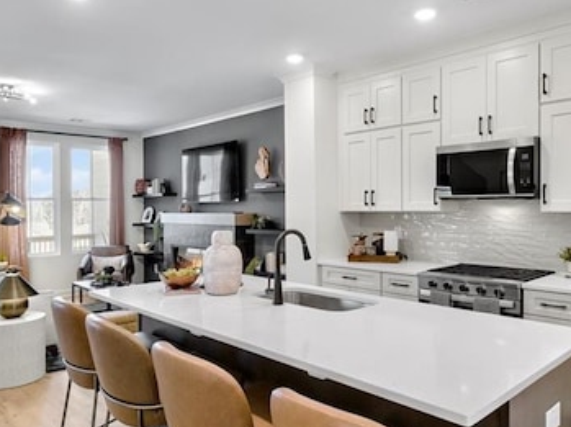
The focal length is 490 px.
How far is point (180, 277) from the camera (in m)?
2.74
